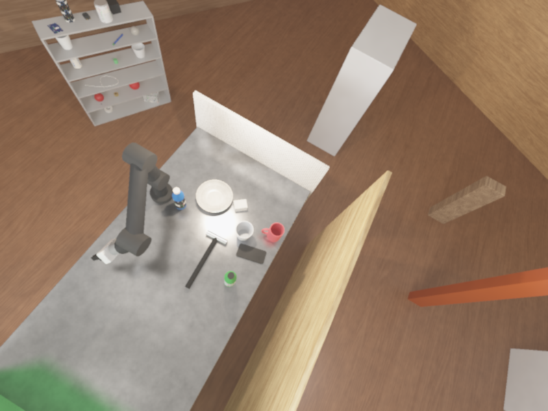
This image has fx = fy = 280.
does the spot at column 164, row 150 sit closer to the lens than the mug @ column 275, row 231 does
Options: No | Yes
No
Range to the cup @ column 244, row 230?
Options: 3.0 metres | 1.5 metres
1.5 metres
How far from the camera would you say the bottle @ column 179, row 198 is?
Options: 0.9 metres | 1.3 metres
1.3 metres
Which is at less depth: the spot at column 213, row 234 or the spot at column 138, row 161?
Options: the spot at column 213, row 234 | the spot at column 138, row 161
the spot at column 138, row 161
